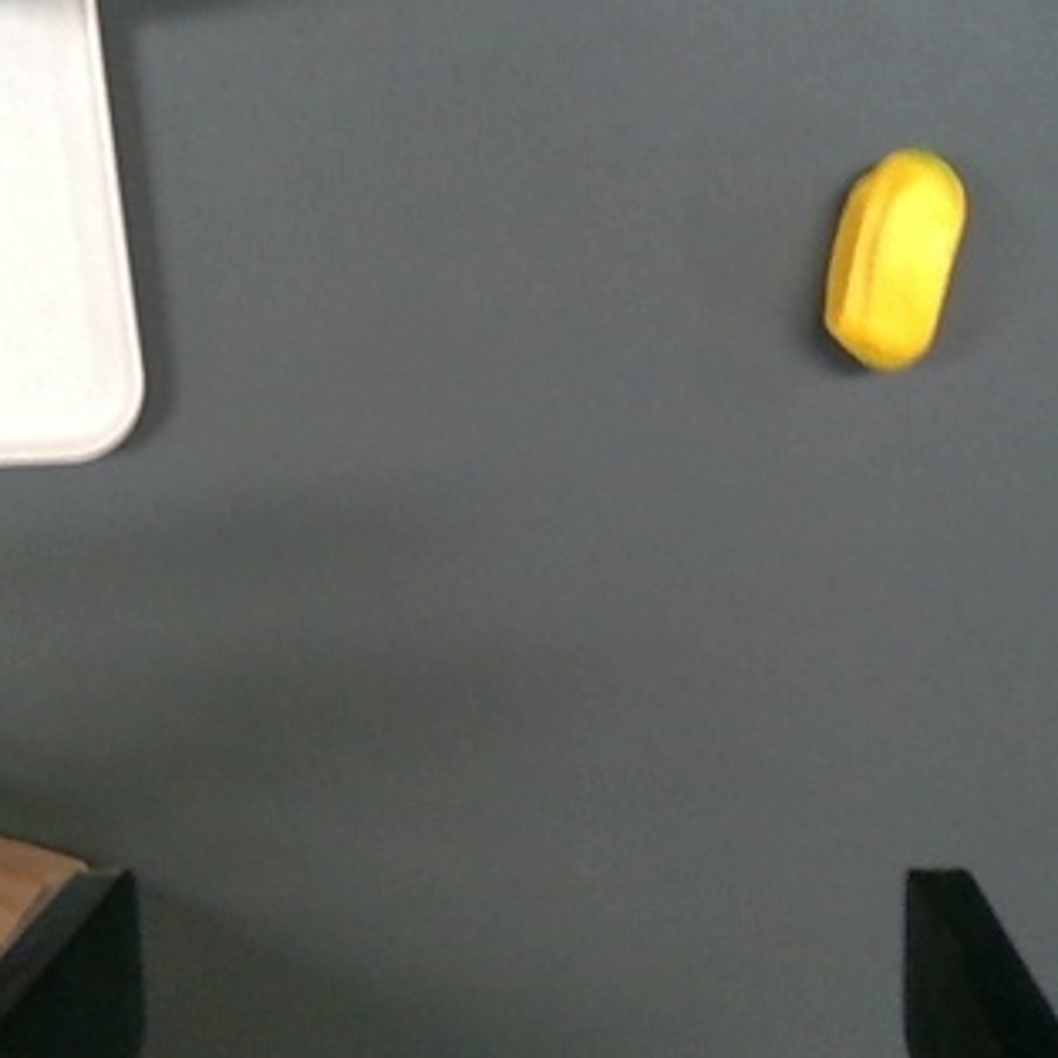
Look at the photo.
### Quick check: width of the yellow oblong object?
Approx. 4.4 cm

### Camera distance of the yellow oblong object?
Approx. 47.6 cm

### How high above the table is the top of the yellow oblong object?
Approx. 4.5 cm

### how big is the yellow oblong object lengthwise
Approx. 8.1 cm

